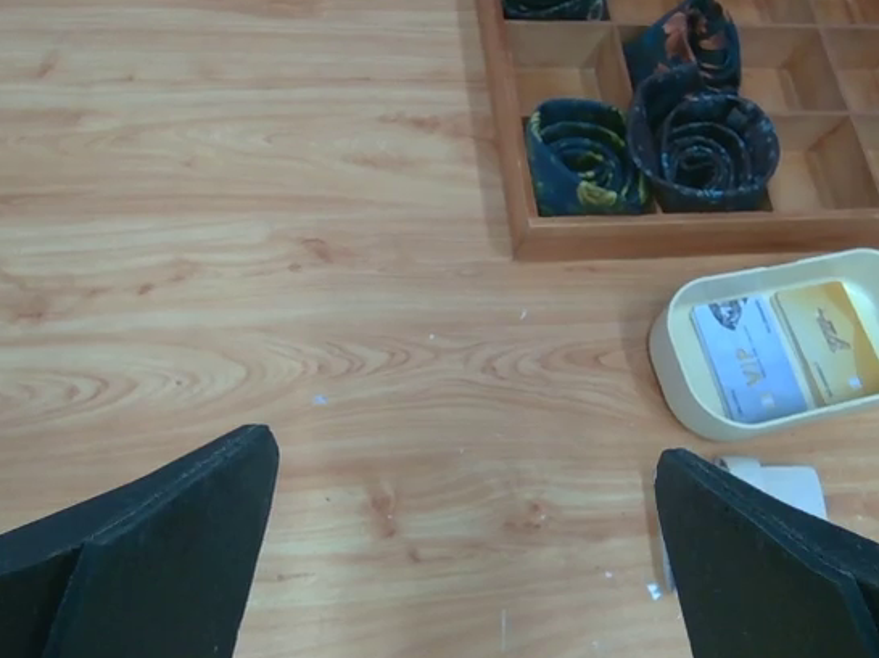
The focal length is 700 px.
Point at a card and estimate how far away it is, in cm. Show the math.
Location: (744, 343)
Opposite edges: (730, 301), (772, 419)
Size in the image = √((772 - 730)² + (419 - 301)²) = 125 px
Actual size ≈ 8.5 cm
Distance from the camera = focal length × actual size / size in the image = 700 × 8.5 / 125 = 47.6 cm
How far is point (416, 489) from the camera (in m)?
0.419
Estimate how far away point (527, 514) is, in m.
0.421
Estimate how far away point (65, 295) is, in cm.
43.8
